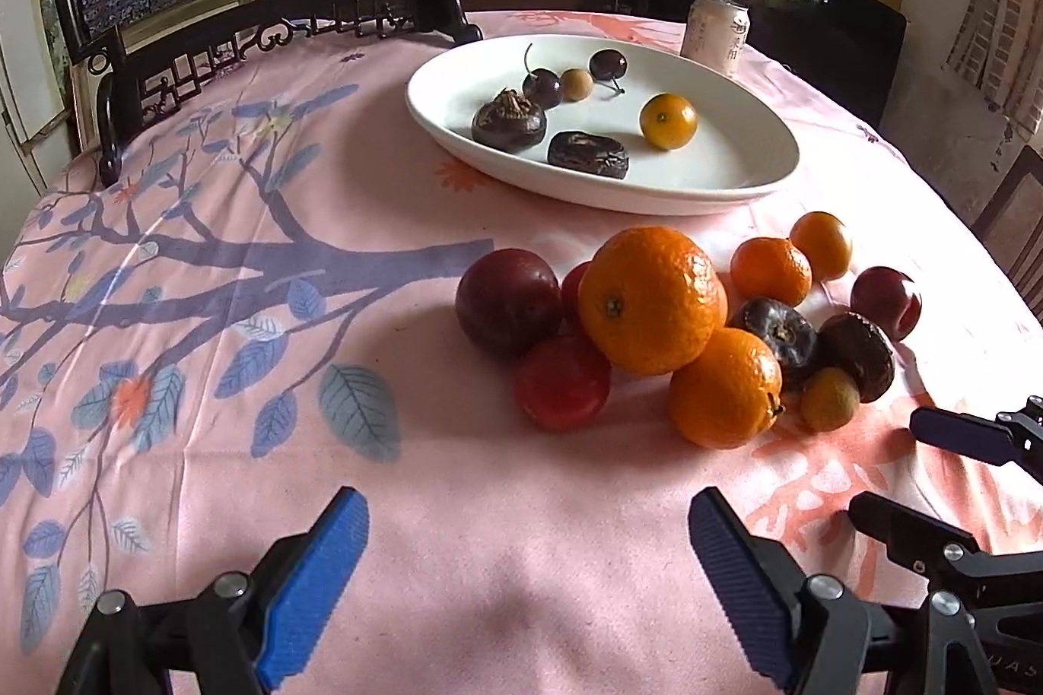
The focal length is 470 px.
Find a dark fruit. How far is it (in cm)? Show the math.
Pixel: (507, 299)
Endpoints: (464, 330), (553, 272)
Span in pixels = sqrt((553 - 464)**2 + (330 - 272)**2) = 106 px
Real span ~ 3.6 cm
Depth = focal length * real span / span in pixels = 470 * 3.6 / 106 = 16.0 cm
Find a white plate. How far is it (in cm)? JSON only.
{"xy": [739, 154], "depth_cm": 27.4}
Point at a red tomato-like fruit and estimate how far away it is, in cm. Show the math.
Pixel: (562, 381)
Endpoints: (530, 350), (595, 415)
Span in pixels = sqrt((595 - 530)**2 + (415 - 350)**2) = 92 px
Real span ~ 2.9 cm
Depth = focal length * real span / span in pixels = 470 * 2.9 / 92 = 14.8 cm
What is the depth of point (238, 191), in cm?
23.4
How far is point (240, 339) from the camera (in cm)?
17.0
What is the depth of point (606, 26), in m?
0.483
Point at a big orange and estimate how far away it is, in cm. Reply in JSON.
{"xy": [650, 299], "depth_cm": 12.3}
